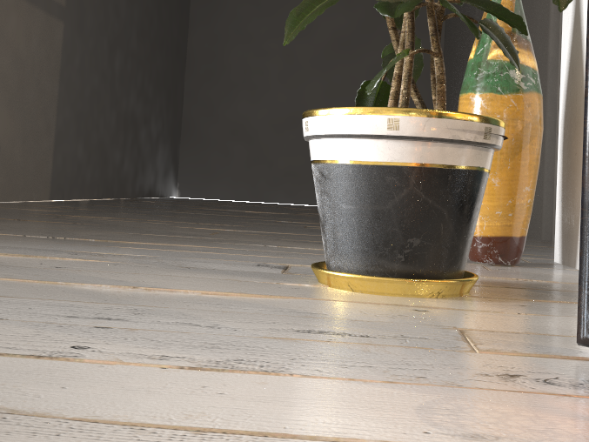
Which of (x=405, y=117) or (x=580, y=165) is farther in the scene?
(x=580, y=165)

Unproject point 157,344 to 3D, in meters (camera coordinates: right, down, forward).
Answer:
(-0.13, 0.12, 0.77)

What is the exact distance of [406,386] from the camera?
0.66 m

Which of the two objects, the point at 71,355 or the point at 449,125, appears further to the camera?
the point at 449,125

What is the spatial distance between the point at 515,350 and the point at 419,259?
41 cm

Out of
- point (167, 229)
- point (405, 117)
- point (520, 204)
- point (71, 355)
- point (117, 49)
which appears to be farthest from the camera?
point (117, 49)

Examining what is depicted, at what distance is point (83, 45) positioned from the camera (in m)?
4.96

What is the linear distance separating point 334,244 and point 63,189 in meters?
3.88

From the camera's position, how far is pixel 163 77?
7034mm

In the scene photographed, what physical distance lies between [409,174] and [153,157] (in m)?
5.90

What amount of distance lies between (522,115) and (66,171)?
365 centimetres

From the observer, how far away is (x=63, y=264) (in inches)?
56.3

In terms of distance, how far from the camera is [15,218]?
8.82 ft

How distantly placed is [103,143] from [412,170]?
4.62 metres

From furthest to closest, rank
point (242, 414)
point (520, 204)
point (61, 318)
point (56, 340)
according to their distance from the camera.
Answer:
point (520, 204) > point (61, 318) > point (56, 340) > point (242, 414)

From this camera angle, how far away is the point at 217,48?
25.7 ft

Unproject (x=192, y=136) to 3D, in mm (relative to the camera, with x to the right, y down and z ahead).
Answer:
(-1043, -870, 7880)

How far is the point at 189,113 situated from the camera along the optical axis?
25.8 ft

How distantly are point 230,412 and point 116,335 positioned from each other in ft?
0.90

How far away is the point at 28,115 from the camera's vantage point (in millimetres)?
4256

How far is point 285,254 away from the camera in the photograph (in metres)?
1.88

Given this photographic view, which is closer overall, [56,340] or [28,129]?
[56,340]

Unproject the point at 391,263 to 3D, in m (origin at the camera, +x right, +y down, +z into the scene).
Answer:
(0.16, 0.07, 1.24)
